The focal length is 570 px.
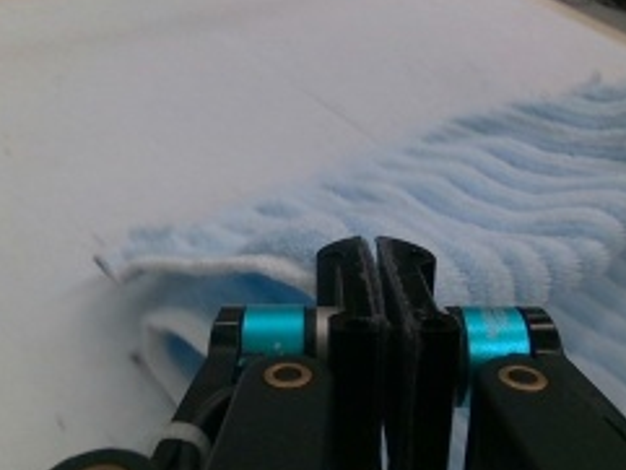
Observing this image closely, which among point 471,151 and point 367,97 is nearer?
point 471,151

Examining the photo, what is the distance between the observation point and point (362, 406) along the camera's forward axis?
0.080 meters

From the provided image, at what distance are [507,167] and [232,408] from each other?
0.198m

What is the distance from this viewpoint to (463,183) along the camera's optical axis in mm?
227

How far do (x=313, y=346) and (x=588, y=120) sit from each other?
0.213m

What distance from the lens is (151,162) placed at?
23.6 cm

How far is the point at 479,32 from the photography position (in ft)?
1.408

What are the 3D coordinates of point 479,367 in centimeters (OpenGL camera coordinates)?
(2.2, -1.7, -7.3)

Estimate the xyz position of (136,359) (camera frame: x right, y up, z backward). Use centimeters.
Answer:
(-5.2, -3.7, -16.5)

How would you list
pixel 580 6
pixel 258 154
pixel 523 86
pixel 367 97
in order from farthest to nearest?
pixel 580 6 → pixel 523 86 → pixel 367 97 → pixel 258 154

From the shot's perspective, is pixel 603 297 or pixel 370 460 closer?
pixel 370 460

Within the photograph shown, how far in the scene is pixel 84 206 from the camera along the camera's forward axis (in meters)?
0.209

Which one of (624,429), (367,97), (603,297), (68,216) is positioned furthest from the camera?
(367,97)

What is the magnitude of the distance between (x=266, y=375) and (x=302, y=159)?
19.5cm

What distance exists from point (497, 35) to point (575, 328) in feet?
0.965

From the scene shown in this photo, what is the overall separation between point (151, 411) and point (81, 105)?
6.27 inches

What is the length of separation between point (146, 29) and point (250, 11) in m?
0.077

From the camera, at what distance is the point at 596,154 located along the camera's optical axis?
0.773 ft

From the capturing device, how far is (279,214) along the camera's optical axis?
0.645 feet

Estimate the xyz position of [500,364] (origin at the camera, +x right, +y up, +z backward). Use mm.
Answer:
(25, -17, -73)

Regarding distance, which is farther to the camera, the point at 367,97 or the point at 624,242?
the point at 367,97

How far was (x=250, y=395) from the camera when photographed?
0.218 feet

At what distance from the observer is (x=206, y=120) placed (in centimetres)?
26.7
